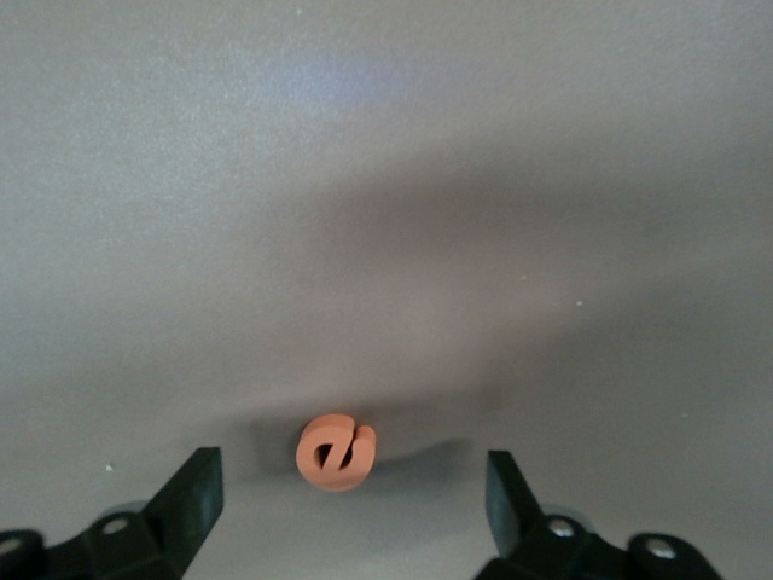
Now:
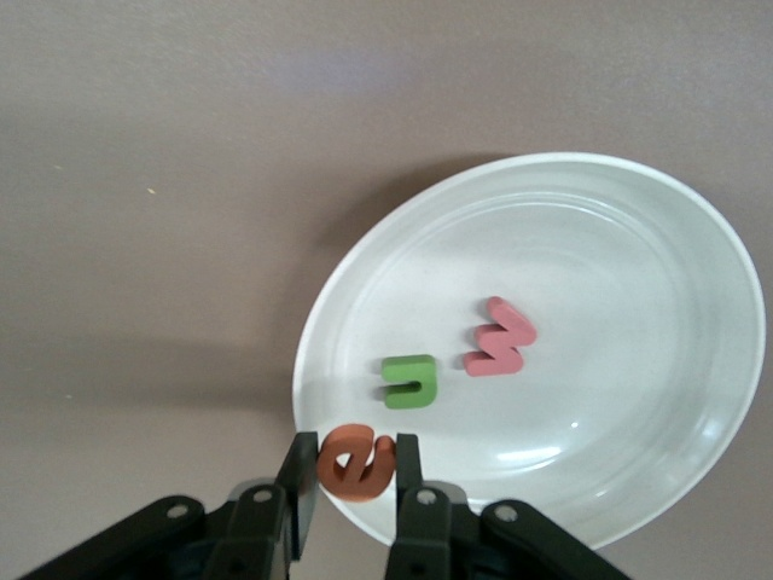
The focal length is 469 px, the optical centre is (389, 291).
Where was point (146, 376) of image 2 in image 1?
[681, 234]
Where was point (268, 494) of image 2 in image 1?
on the gripper
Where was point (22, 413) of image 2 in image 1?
[520, 350]
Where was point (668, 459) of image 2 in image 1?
out of view
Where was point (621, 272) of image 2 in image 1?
out of view
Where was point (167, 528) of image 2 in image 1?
on the gripper
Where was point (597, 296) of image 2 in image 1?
out of view
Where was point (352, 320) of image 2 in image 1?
out of view
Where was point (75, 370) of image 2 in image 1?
[583, 259]
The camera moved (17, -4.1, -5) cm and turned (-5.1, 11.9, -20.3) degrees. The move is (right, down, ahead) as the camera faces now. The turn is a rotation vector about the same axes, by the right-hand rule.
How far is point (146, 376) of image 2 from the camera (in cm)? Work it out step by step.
Match in image 1: (681, 234)
Lens distortion: small
With the camera's turn undone = (681, 234) rotated by (5.1, -11.9, 20.3) degrees = (571, 279)
Disparity in x = 571 - 146 = 425 px
Pixels from centre = 571 - 389 = 182 px
Depth = (focal length * move right - pixels from centre * move ahead) / disparity = (469 * 17 - 182 * (-5)) / 425 = (7973 - (-910)) / 425 = 8883 / 425 = 20.9 cm
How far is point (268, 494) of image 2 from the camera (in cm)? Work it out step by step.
Match in image 1: it moves with the camera, so can't triangulate
Depth: about 11.7 cm
